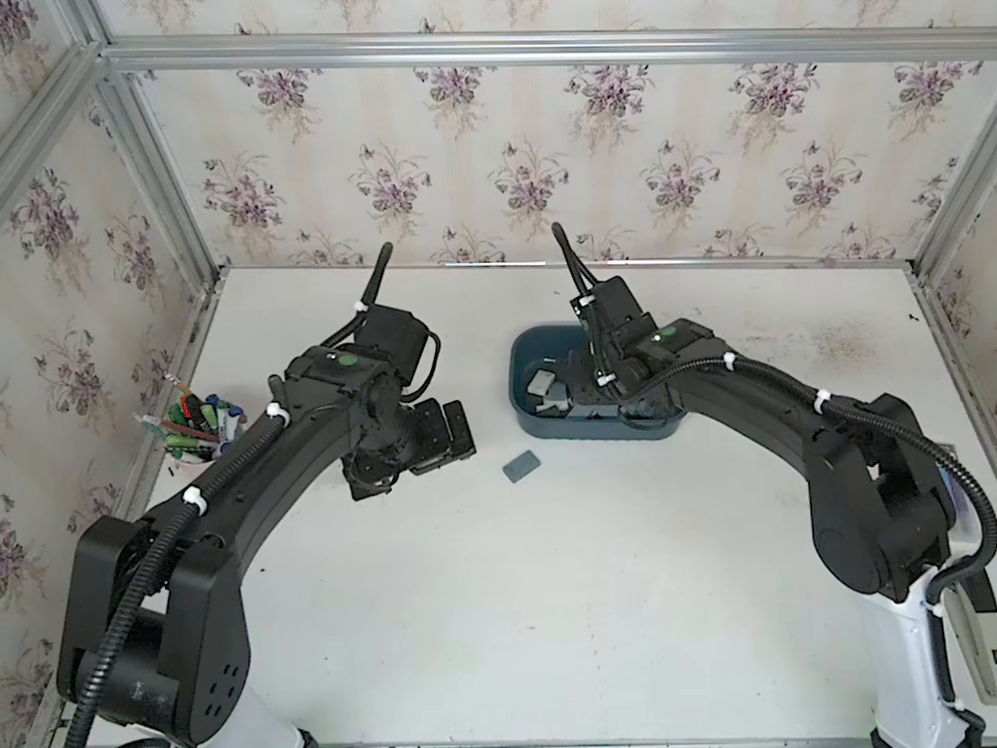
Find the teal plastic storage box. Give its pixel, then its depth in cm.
(540, 408), 102.8 cm
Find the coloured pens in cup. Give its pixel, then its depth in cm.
(189, 429), 88.7 cm
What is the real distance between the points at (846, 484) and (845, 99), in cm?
71.6
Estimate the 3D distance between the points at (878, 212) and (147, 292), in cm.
110.7
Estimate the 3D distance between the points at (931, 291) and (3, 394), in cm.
130.4
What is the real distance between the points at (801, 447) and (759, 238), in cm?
72.7
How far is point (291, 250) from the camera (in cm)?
122.2
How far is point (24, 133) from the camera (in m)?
0.81
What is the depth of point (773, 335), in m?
1.14
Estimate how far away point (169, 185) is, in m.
1.09
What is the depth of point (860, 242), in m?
1.25
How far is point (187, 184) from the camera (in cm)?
112.1
